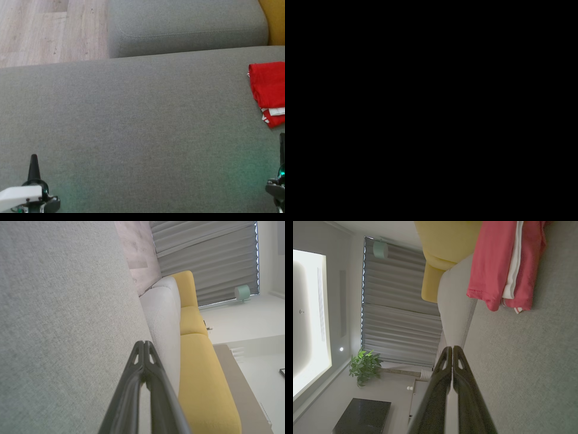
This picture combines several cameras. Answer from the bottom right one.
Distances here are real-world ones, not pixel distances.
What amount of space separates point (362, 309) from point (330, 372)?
1.62 m

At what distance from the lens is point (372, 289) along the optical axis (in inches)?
145.83

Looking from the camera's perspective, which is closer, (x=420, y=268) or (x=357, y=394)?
(x=357, y=394)

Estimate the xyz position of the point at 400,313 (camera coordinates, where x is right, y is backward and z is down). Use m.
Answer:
(-0.875, -3.832, -0.341)

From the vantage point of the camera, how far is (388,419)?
8.351 feet

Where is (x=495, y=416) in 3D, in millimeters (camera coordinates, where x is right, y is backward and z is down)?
(84, -188, 126)

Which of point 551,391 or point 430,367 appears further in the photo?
point 430,367

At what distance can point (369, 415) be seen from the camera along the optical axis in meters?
2.50

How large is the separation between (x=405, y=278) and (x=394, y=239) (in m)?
0.86

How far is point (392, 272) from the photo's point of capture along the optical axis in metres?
3.57

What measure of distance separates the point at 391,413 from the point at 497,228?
10.384ft

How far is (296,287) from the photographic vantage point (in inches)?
95.28

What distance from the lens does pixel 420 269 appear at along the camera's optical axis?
3528 millimetres

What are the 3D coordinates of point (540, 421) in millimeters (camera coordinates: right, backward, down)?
(102, -123, 92)

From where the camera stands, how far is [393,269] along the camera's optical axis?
3551mm

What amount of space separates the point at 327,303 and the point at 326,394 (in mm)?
1778

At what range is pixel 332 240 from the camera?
9.204 ft

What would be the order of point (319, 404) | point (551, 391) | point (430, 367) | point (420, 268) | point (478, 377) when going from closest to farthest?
point (551, 391), point (478, 377), point (319, 404), point (420, 268), point (430, 367)

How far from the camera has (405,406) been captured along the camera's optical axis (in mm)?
2863

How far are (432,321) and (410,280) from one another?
1105 mm

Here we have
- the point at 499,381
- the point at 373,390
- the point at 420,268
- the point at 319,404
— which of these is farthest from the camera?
the point at 420,268

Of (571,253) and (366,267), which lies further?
(366,267)

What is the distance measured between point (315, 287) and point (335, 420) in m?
2.31
